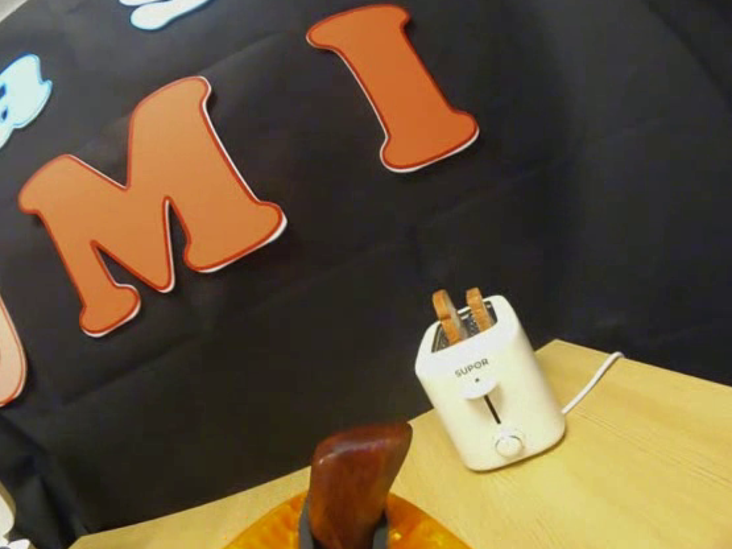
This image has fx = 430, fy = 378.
Quick one: how much further out is the spot at column 599, row 458 than the wooden spoon located at column 359, row 470? Roughly is fine. Don't use digits. two hundred forty-four millimetres
Who's closer to the camera, the spot at column 231, row 192 or the toaster located at column 488, row 383? the toaster located at column 488, row 383
Check which of the spot at column 381, row 364 and the spot at column 664, row 407 is farther from the camera. the spot at column 381, row 364
Find the distance between the spot at column 234, row 396 and the camera. Roughly is fine. Don't use digits. five hundred ninety millimetres
Find the distance between the spot at column 397, row 53 and the camera. Roughly is fine. Don't use digits. five hundred forty-six millimetres
How far off is the spot at column 434, row 420 from whoever took this picture? Roughly is fine. Don't use digits. five hundred ninety-seven millimetres
What distance separates the spot at column 397, row 53 from the toaster located at column 488, row 383? Roughly is fine. Don't use digits. five hundred seventeen millimetres
